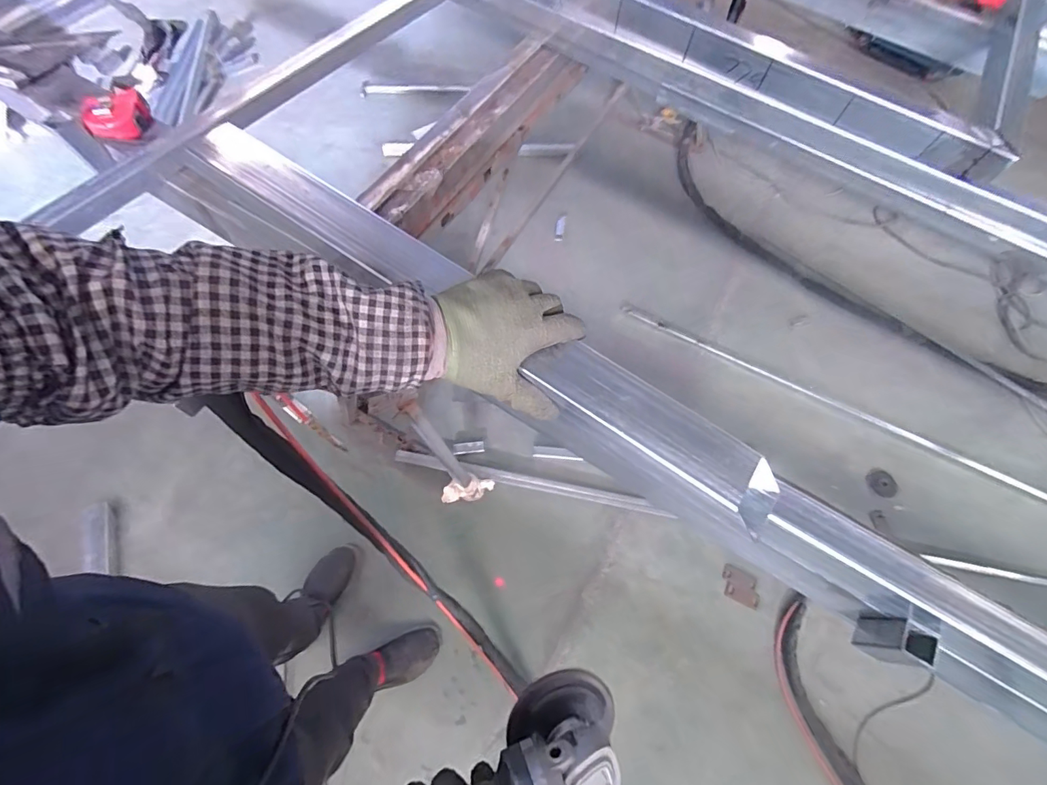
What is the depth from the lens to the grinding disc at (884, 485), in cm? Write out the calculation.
Edge pixels: (866, 483), (897, 483)
Real size across the line of sight ≈ 9.4 cm
Size in the image = 897 - 866 = 31 px
Focal length ≈ 460 px
Depth = focal length * real size / size in the image = 460 * 9.4 / 31 = 139.5 cm
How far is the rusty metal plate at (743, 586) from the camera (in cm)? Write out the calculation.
Edge pixels: (721, 577), (759, 596)
Real size across the line of sight ≈ 11.5 cm
Size in the image = sqrt((759 - 721)^2 + (596 - 577)^2) = 42 px
Depth = focal length * real size / size in the image = 460 * 11.5 / 42 = 126.0 cm
